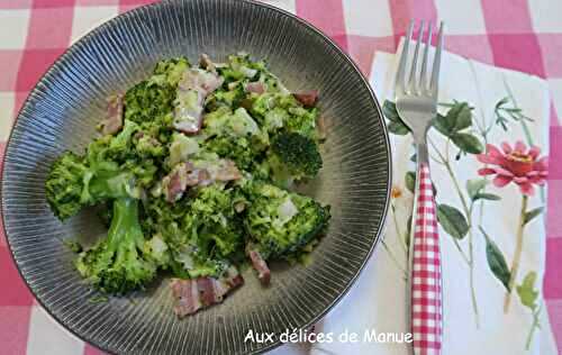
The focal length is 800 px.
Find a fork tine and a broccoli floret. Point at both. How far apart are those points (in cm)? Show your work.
Fork tine: at (404, 61), depth ≈ 50.5 cm
Broccoli floret: at (199, 230), depth ≈ 42.8 cm
Difference across the image ≈ 15.7 cm
Depth difference = 50.5 - 42.8 = 7.7 cm
Straight-line distance = sqrt(difference across the image^2 + depth difference^2) = sqrt(15.7^2 + 7.7^2) = 17.5 cm
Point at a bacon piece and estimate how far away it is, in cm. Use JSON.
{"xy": [197, 176], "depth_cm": 42.6}
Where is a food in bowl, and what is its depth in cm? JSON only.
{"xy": [196, 181], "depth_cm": 42.6}
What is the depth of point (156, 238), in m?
0.43
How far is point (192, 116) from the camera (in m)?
0.44
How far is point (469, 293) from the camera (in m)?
0.45
